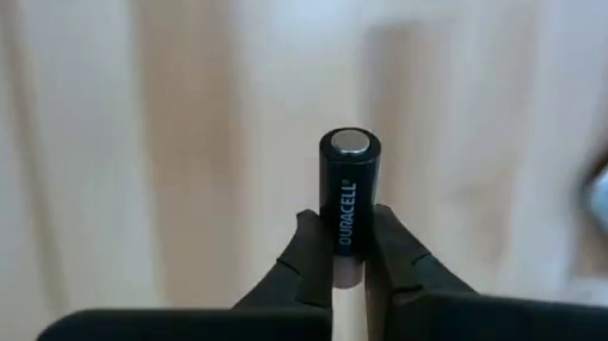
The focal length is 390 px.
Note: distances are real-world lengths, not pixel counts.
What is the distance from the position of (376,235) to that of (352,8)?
4.01 inches

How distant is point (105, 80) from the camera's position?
13.7 cm

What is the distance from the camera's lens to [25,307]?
6.01 inches

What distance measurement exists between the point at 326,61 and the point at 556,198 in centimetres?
14.6

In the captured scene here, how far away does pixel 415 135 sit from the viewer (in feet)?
0.571

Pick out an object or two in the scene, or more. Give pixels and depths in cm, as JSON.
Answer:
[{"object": "dark battery", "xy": [348, 191], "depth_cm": 8.5}]

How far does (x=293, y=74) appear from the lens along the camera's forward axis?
153 mm

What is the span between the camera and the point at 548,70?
182mm

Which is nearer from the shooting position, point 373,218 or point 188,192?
point 373,218

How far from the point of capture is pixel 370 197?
0.288 feet

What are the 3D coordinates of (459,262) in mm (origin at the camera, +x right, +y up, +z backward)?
(80, -48, -201)

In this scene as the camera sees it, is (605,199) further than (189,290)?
Yes

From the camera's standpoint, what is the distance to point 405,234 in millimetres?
86

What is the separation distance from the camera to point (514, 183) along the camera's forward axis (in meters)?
0.196

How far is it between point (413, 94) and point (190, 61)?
0.094 metres

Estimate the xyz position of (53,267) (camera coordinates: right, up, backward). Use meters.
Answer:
(-0.101, -0.039, -0.151)

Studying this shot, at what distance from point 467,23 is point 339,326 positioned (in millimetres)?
149
